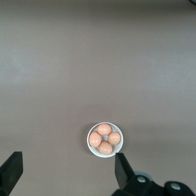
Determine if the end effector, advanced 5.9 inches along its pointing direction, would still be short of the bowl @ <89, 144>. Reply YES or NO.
YES.
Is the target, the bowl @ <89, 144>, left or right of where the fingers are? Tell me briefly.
For alignment with the bowl @ <89, 144>, the direction of travel is right.
